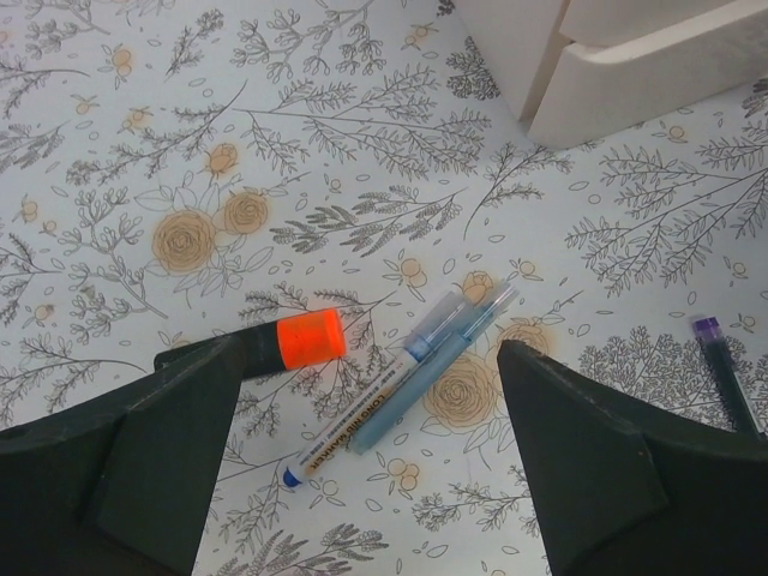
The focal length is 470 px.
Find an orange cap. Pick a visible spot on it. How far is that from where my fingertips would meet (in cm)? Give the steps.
Where the fingertips would meet: pixel (370, 349), depth ~ 14.9 cm
Orange cap: pixel (310, 339), depth ~ 24.6 cm
Ahead = object depth - fingertip depth = 24.6 - 14.9 = 9.7 cm
Right of the fingertips ~ -3.2 cm
Down from the fingertips ~ 0.6 cm
Straight-line distance = sqrt(ahead**2 + right**2 + down**2) = sqrt(9.7**2 + (-3.2)**2 + 0.6**2) = 10.2 cm
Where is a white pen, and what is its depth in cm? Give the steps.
Location: (454, 306)
Edges: (284, 482), (465, 298)
Size in pixels = sqrt((465 - 284)**2 + (482 - 298)**2) = 258 px
True size ~ 13.4 cm
Distance from the camera = focal length * true size / size in pixels = 470 * 13.4 / 258 = 24.4 cm
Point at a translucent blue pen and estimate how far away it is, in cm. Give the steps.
Location: (460, 341)
Edges: (353, 450), (512, 286)
Size in pixels = sqrt((512 - 353)**2 + (450 - 286)**2) = 228 px
True size ~ 11.9 cm
Distance from the camera = focal length * true size / size in pixels = 470 * 11.9 / 228 = 24.5 cm
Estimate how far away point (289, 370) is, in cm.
25.3
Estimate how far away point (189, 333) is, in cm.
27.0
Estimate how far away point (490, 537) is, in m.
0.235
